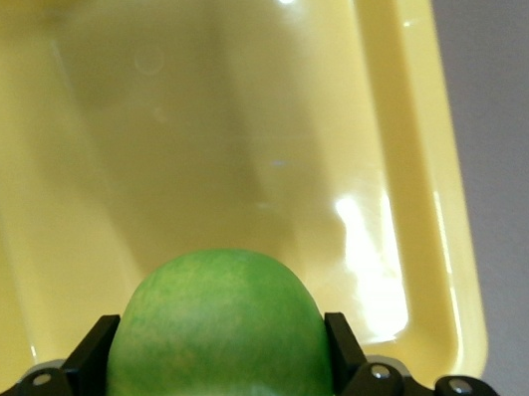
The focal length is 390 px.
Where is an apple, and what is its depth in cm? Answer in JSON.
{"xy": [220, 341], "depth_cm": 11.5}
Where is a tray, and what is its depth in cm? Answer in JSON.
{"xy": [142, 105], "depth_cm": 20.0}
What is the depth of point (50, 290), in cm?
21.7
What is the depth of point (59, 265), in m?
0.215
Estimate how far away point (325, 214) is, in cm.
19.5
